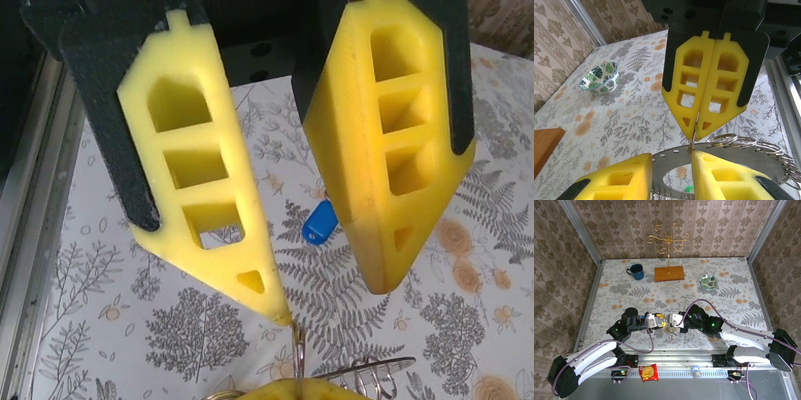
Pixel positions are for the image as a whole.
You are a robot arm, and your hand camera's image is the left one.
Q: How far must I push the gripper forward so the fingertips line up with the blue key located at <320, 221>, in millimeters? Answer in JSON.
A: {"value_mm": 233}
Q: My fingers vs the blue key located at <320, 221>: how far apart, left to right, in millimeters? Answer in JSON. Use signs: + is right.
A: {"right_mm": 22}
